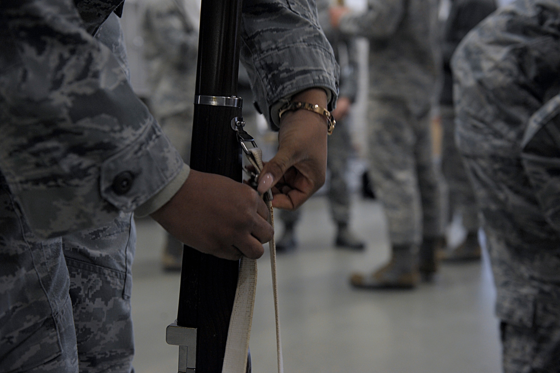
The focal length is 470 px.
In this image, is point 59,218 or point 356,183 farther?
point 356,183

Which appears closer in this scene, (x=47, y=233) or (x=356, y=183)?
(x=47, y=233)

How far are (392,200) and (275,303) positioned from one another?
150 centimetres

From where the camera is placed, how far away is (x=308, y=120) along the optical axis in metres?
0.56

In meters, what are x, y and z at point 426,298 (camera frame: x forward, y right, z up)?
(1.82, 0.57, -0.43)

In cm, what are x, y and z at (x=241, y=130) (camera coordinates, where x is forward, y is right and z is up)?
(51, -4, 6)

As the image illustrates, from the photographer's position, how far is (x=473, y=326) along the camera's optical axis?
1.54m

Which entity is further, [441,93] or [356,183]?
[356,183]

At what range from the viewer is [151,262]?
2.37 metres

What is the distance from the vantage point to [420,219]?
211cm

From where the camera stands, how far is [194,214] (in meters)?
0.41

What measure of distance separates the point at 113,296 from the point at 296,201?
29cm

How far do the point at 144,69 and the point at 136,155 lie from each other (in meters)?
3.49

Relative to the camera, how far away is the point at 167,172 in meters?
0.40

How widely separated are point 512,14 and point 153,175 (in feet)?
3.05

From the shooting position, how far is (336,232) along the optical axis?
2.76m

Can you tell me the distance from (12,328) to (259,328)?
1176 millimetres

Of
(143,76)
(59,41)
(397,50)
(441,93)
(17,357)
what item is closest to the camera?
(59,41)

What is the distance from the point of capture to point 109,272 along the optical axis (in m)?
0.63

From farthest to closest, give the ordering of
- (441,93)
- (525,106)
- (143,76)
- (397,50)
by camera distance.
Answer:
(143,76) > (441,93) > (397,50) > (525,106)

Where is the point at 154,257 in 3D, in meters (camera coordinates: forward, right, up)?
(2.48, -0.66, -0.37)

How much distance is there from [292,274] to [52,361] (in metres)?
1.74

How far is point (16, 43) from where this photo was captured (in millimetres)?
354
